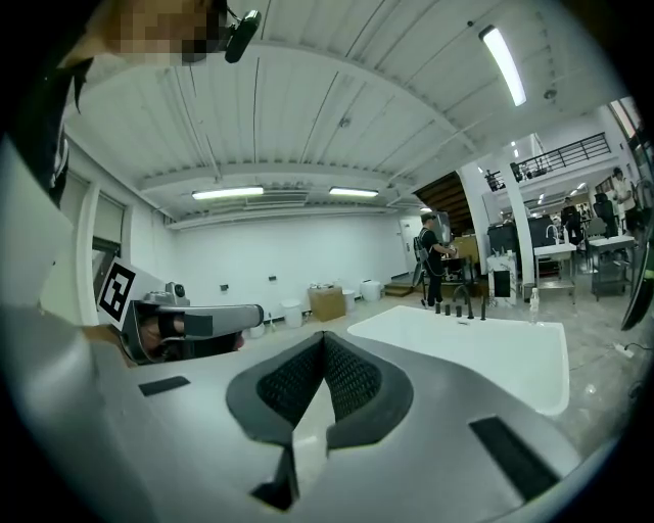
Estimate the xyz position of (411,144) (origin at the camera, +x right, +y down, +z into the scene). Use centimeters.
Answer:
(142.3, -189.7, 205.6)

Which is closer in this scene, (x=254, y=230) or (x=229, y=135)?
(x=229, y=135)

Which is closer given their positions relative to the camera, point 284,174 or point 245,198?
point 284,174

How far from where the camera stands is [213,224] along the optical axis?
3070mm

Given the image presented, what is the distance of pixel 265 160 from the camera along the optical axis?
80.59 inches

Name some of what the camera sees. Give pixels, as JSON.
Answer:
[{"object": "bottle", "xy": [532, 303]}, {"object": "tub", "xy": [480, 351]}]

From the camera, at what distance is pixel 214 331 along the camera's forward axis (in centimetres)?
11.9

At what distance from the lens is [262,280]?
11.032 ft

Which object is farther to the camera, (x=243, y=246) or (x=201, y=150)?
(x=243, y=246)

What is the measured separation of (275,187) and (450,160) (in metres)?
3.629

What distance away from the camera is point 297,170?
2246mm

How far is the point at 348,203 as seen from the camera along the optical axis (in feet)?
13.719

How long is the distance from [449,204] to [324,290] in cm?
401.1

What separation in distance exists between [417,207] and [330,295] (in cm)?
418.9

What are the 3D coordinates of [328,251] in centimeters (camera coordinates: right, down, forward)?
(5.3, -14.6, 401.7)

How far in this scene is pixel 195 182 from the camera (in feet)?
6.317

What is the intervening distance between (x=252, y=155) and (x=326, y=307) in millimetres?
2961

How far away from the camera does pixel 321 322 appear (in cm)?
302.3
